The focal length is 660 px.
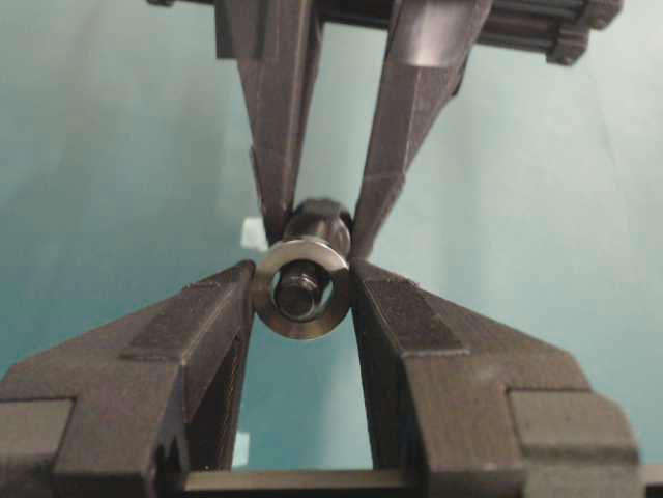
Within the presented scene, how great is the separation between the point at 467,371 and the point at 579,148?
10.66 inches

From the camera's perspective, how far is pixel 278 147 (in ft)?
0.479

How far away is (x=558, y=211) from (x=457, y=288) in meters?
0.070

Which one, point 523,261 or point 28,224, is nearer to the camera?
point 28,224

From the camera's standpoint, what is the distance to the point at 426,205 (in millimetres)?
281

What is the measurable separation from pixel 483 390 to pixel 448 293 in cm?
18.8

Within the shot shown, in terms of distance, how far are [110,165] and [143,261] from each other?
0.045 meters

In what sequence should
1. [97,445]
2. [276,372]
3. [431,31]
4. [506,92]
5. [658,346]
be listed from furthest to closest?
[506,92]
[658,346]
[276,372]
[431,31]
[97,445]

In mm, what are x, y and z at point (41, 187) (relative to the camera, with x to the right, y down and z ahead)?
(-103, -21, 244)

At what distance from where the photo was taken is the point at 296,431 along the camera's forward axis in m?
0.217

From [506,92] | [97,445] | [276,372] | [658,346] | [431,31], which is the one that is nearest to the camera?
[97,445]

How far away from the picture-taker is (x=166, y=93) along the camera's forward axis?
0.279 metres

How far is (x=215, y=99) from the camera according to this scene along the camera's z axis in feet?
0.933

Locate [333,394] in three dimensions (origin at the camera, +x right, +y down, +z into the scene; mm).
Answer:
(5, 52, 227)

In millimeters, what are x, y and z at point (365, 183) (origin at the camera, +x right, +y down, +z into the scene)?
(10, -14, 146)

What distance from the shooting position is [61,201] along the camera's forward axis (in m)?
0.242

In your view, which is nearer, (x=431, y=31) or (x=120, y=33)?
(x=431, y=31)

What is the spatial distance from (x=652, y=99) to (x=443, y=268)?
0.595 ft

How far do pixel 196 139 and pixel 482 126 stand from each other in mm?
135

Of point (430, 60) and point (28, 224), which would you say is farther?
point (28, 224)

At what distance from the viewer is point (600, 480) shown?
0.065 metres

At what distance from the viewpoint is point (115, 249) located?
0.237 metres

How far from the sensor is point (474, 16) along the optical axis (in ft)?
0.437
